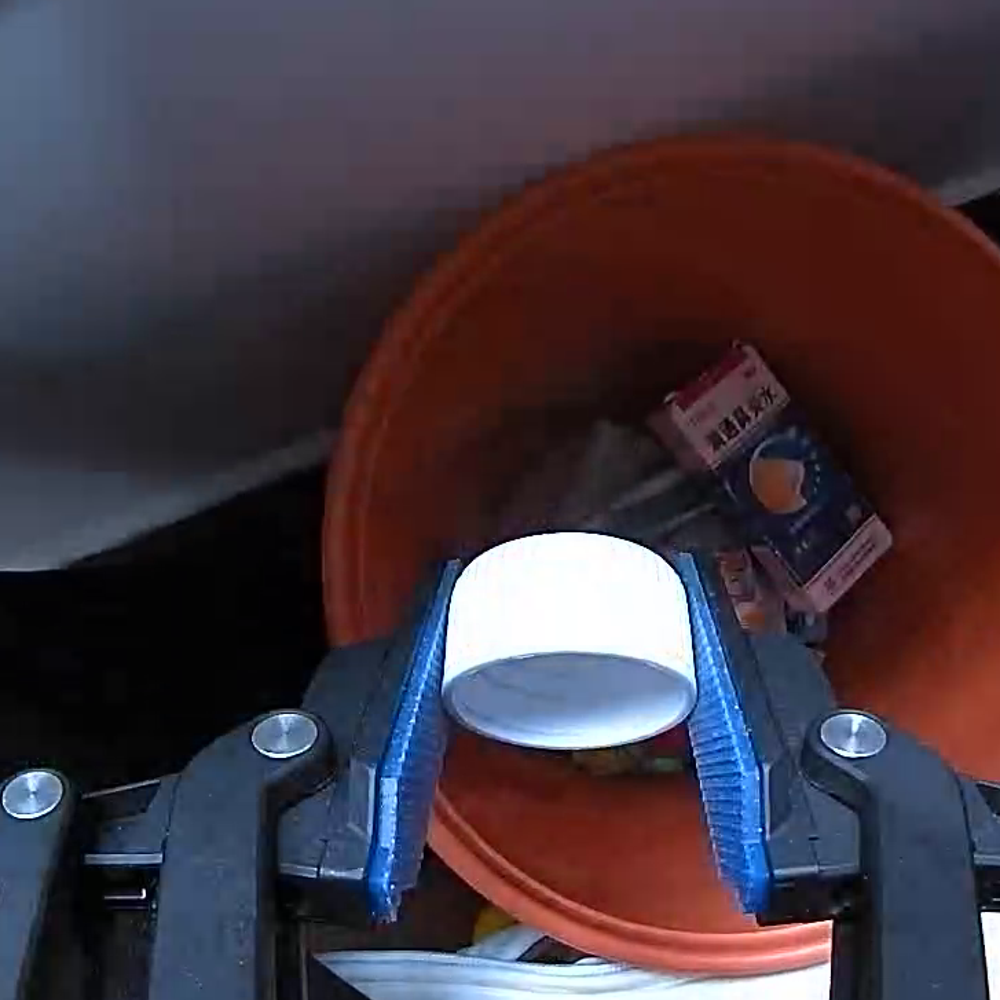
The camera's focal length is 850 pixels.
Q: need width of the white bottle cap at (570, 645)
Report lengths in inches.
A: 1.2 in, roughly.
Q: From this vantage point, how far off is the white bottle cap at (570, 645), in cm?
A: I'd estimate 9.4 cm.
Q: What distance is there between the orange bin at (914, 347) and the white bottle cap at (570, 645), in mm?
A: Looks like 240 mm.
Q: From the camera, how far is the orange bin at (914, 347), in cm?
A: The orange bin at (914, 347) sits about 29.4 cm away.
